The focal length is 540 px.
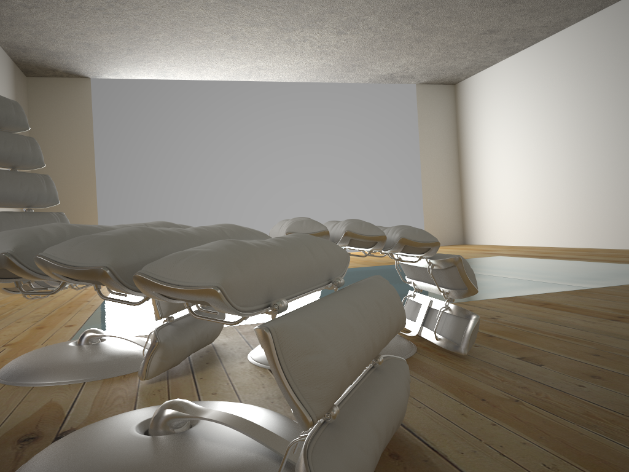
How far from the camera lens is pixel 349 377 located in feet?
2.24

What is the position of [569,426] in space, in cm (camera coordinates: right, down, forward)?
(49, 39, 104)

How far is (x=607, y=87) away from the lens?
556cm

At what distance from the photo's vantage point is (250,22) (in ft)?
17.6

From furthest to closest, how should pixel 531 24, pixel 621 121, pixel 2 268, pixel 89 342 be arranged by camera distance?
pixel 531 24, pixel 621 121, pixel 89 342, pixel 2 268

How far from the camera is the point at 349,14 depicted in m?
5.31

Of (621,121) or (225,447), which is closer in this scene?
(225,447)

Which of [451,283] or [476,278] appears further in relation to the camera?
[476,278]

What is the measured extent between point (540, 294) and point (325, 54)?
14.9 ft

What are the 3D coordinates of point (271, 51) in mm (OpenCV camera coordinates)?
(-502, -1941, 6306)

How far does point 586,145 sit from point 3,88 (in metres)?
6.19

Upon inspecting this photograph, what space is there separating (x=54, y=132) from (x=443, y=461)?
699cm

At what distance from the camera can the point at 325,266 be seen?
1.01 metres

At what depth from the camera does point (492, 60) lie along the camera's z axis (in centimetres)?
716

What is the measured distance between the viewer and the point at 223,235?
1.00m

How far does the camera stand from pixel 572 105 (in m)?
6.04

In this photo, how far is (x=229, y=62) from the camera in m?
6.63

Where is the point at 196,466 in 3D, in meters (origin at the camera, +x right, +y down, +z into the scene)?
(-0.18, 0.38, 0.84)

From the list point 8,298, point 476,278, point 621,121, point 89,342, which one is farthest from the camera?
point 621,121

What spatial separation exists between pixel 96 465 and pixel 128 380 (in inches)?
28.5

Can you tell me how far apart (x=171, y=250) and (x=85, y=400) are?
0.79 m

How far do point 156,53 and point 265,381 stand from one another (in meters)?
5.46

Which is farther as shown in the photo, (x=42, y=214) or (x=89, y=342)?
(x=42, y=214)
